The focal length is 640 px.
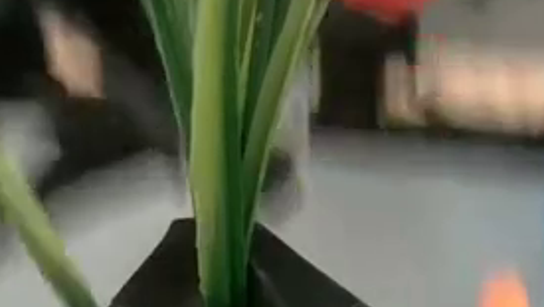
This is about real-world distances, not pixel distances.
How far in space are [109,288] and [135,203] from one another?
8.8cm

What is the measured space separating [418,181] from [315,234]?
0.112 m

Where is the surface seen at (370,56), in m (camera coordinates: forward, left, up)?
(0.539, -0.077, 0.079)

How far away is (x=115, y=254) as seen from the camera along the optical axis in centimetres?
45.5

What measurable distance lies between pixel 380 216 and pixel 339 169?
0.204 ft

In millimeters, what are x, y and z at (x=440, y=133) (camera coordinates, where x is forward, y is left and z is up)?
(599, -145, 18)

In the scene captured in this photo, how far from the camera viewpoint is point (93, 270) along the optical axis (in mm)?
440

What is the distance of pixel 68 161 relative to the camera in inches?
8.79

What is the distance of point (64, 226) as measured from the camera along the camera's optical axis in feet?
1.544

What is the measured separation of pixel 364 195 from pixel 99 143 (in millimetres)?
338

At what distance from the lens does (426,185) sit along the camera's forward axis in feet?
1.802

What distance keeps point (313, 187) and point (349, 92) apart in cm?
9.3

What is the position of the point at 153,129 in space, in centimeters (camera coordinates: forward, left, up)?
(22.3, 4.2, 0.8)

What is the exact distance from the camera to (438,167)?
0.571m

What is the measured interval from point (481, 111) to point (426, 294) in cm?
24.6

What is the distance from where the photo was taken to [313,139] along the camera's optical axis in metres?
0.589

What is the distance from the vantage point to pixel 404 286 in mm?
459

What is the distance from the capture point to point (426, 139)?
1.957 feet
